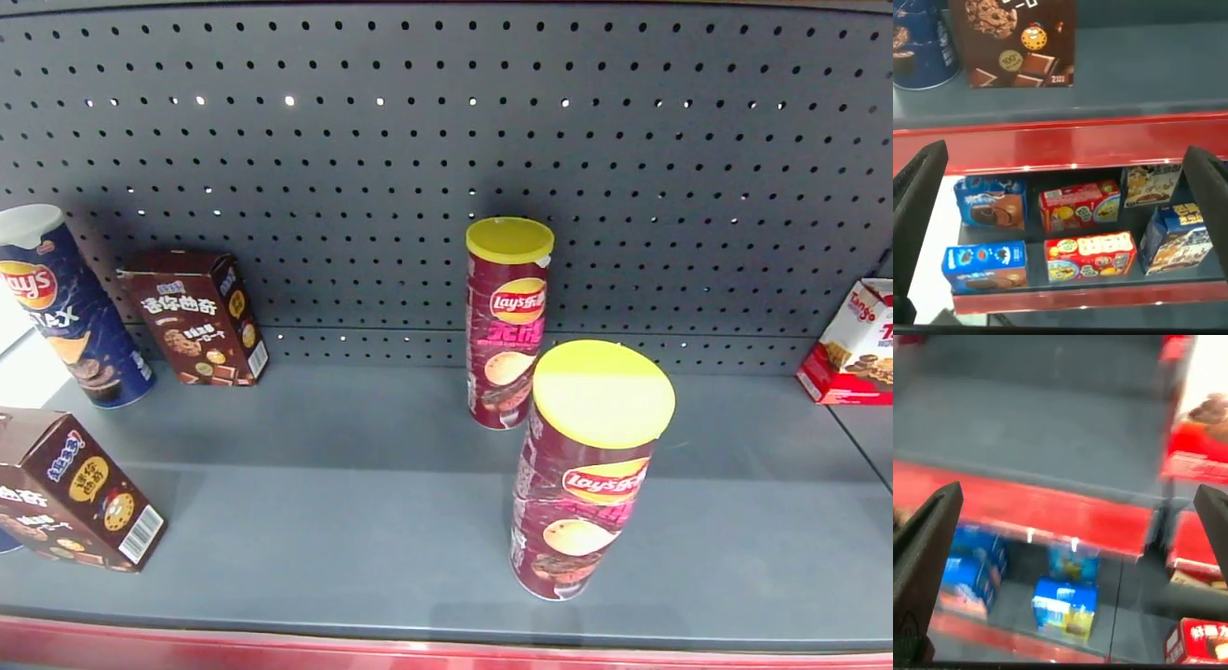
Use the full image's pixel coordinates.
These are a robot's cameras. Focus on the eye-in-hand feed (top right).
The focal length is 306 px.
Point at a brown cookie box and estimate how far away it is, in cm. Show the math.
Pixel: (1013, 42)
Endpoints: (956, 44), (1075, 44)
Span in the image = 1075 − 956 = 119 px
Actual span ≈ 9.1 cm
Distance from the camera = focal length × actual span ÷ span in the image = 306 × 9.1 ÷ 119 = 23.4 cm
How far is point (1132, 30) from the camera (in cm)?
31.6
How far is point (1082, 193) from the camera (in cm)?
55.1
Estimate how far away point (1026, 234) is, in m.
0.59
